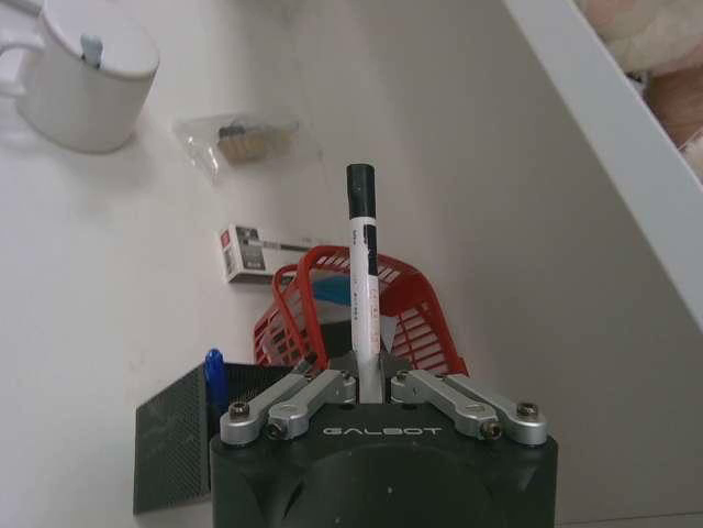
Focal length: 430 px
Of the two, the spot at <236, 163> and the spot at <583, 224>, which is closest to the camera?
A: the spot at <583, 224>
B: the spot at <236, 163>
A: the spot at <583, 224>
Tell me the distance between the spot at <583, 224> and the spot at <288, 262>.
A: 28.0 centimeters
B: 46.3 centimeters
A: 28.0 centimeters
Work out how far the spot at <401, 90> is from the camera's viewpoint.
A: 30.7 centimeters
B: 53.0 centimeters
B: 53.0 centimeters
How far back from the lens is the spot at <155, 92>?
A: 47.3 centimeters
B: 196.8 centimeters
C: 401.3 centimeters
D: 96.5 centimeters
A: 47.3 centimeters
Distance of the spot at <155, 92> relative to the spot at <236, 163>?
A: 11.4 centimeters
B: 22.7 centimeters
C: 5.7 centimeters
A: 11.4 centimeters
